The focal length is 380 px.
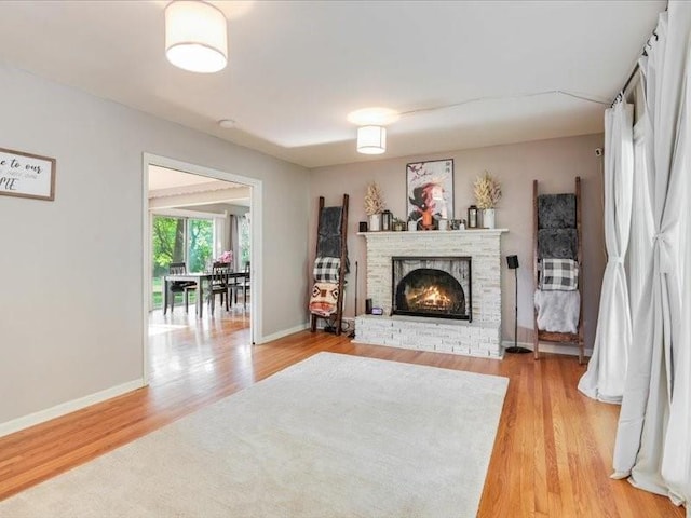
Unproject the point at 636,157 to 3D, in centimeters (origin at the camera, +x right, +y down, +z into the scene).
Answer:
(232, -82, 304)

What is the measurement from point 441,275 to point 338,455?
3304 mm

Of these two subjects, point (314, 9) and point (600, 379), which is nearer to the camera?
point (314, 9)

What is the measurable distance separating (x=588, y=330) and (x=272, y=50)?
14.2ft

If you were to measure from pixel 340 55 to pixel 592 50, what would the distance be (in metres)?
1.63

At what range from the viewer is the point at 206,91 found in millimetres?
3070

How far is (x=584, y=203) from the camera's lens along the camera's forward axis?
4344mm

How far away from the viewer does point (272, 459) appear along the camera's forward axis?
2.22 meters

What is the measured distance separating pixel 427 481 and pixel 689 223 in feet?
5.68

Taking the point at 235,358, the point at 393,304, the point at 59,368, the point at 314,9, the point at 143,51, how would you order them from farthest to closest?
the point at 393,304
the point at 235,358
the point at 59,368
the point at 143,51
the point at 314,9

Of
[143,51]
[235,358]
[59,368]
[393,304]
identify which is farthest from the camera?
[393,304]

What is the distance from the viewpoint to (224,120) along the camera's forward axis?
3742 mm

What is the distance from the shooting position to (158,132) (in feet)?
12.0

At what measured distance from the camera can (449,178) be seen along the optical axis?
5.04 meters

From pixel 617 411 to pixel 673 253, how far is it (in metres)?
1.48

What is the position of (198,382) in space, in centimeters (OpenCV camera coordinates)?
(-137, 115, 354)

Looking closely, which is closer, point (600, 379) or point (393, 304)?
point (600, 379)

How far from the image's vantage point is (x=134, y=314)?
345 centimetres

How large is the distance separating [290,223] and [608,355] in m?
4.12

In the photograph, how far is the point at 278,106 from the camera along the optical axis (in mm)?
3408

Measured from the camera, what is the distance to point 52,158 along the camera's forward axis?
2.86m

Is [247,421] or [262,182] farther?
[262,182]

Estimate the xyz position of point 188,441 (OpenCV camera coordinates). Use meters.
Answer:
(-1.00, 1.16, 2.42)
